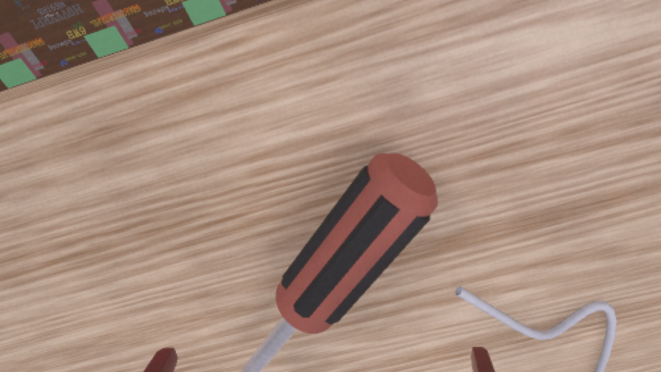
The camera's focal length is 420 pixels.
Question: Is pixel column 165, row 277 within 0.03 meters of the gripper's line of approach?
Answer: no

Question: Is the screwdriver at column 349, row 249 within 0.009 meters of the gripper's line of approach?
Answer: no

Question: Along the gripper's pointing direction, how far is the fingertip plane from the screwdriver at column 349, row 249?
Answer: 1.8 centimeters

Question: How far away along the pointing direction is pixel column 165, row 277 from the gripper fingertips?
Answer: 4.0 centimeters

